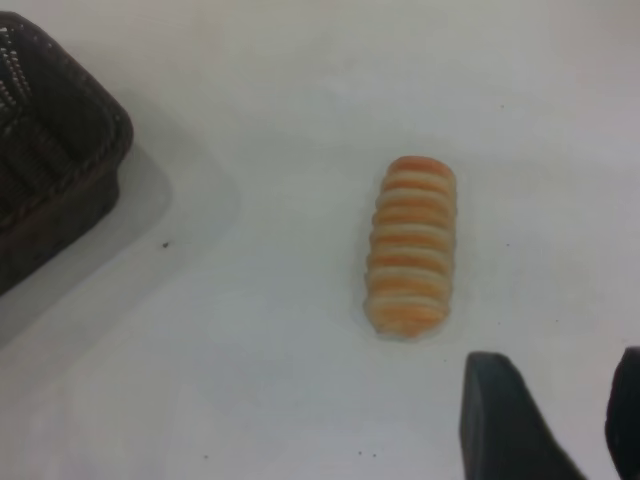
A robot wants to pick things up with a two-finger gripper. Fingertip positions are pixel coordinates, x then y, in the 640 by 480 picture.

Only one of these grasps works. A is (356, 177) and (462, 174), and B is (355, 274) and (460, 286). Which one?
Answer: B

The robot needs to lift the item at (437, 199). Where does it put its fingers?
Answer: [[355, 243], [466, 255]]

